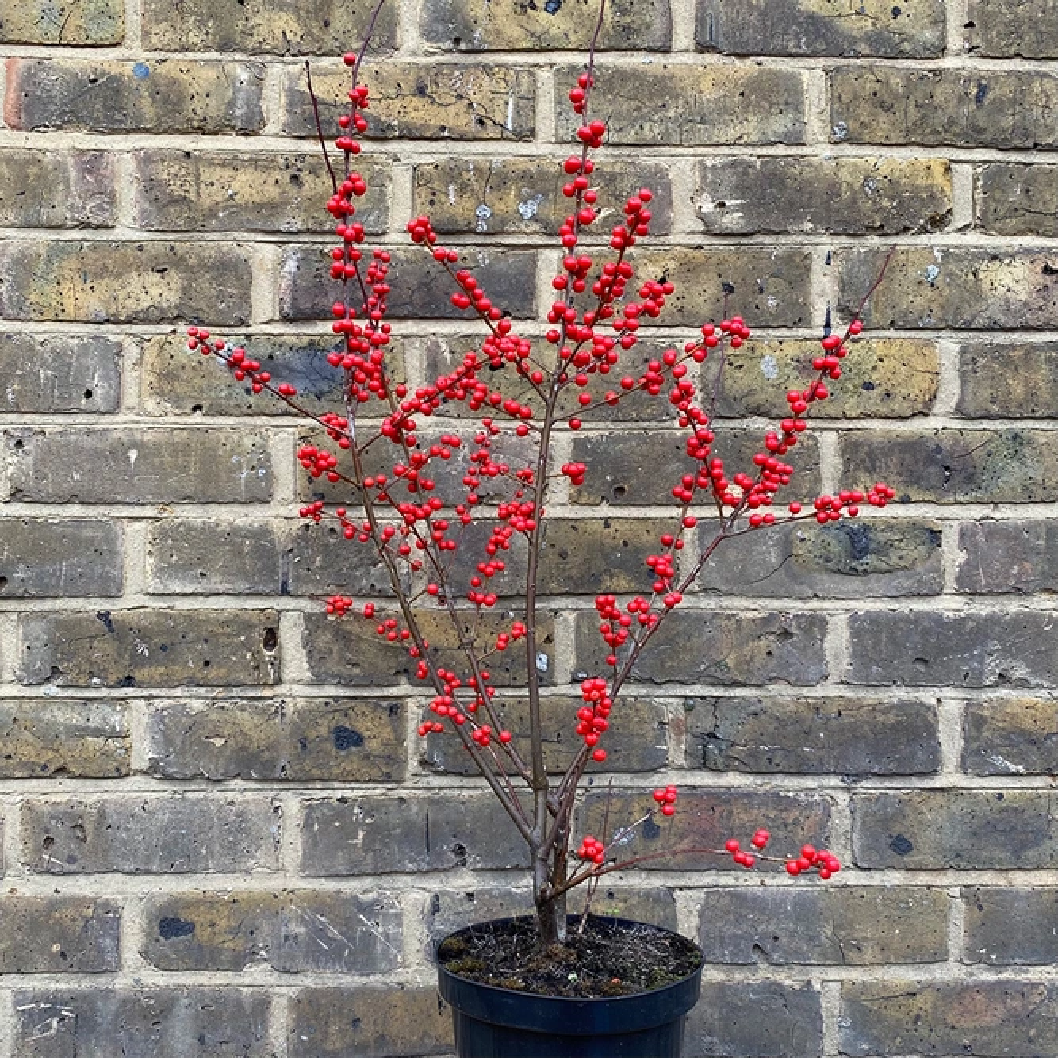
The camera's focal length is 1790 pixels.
Tell me how wide the cluster of red berries @ (594, 714) is.
roughly 0.02 m
From the dark soil in pot @ (571, 960), how far is the cluster of red berries @ (594, 714)?
roughly 0.21 m
Is the dark soil in pot bigger than the cluster of red berries @ (594, 714), or the other way around?
the dark soil in pot
Please tell me the depth of the weathered brick @ (149, 647) as seen from the camera.
roughly 1.55 m
